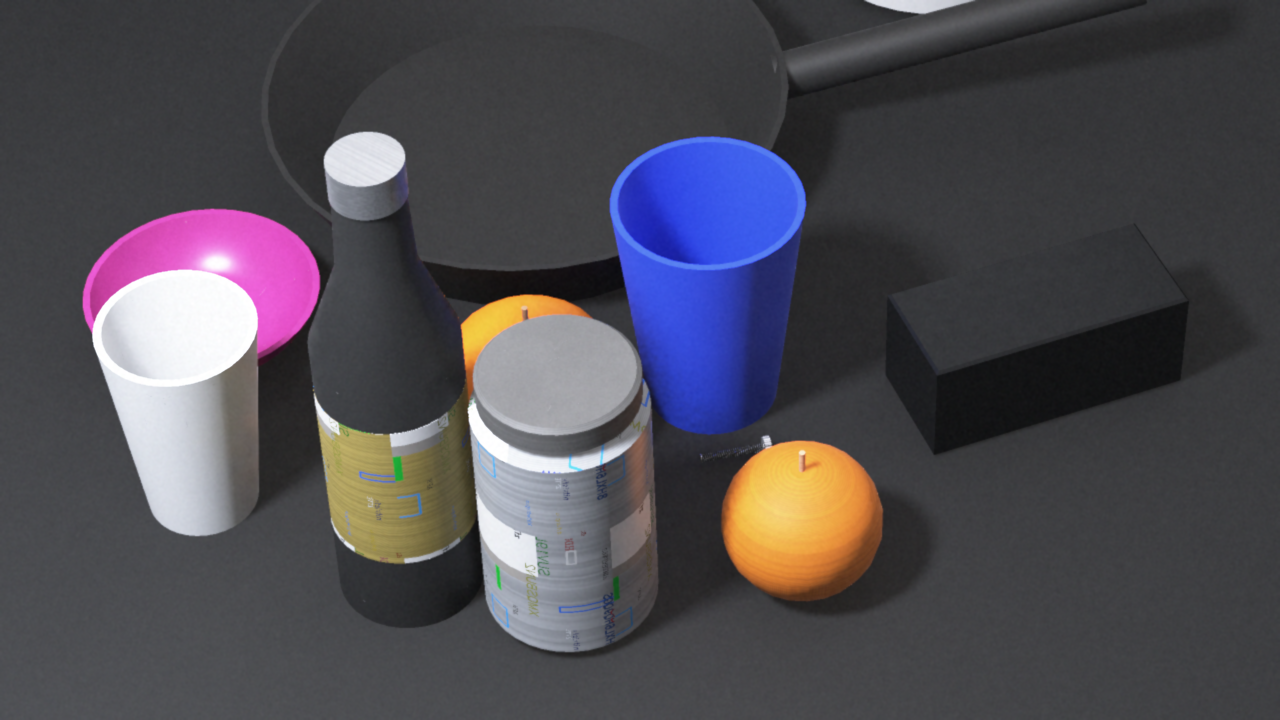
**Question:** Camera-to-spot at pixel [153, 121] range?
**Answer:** That's 1.70 m.

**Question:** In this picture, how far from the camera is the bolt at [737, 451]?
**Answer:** About 1.53 m.

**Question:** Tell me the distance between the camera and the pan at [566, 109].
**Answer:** It's 1.69 m away.

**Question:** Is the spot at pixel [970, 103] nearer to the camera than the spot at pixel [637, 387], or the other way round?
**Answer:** It looks like the spot at pixel [637, 387] is nearer.

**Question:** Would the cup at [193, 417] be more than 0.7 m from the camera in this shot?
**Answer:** yes

